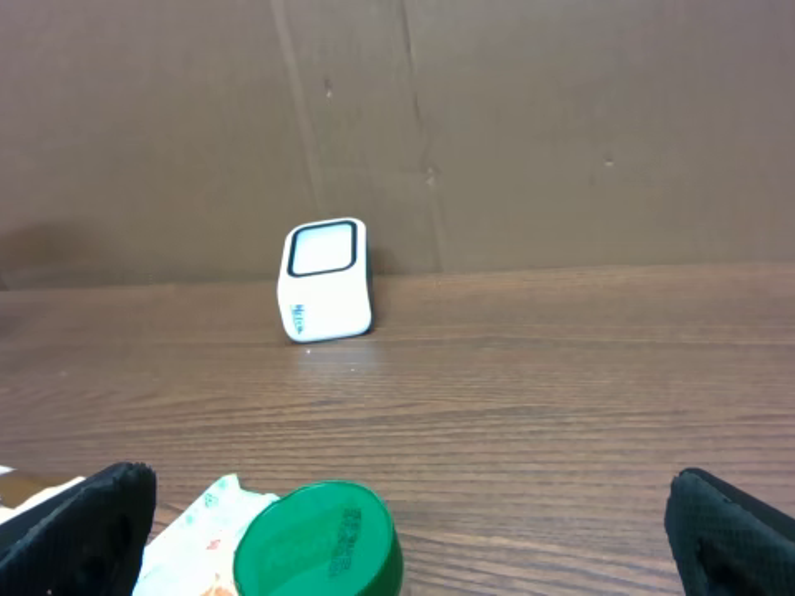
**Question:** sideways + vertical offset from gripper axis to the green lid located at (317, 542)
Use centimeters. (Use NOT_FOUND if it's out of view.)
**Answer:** Left by 4 cm and down by 11 cm

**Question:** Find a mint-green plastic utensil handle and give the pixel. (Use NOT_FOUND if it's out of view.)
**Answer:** NOT_FOUND

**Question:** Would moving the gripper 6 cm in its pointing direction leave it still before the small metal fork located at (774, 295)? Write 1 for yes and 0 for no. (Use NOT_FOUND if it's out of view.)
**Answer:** NOT_FOUND

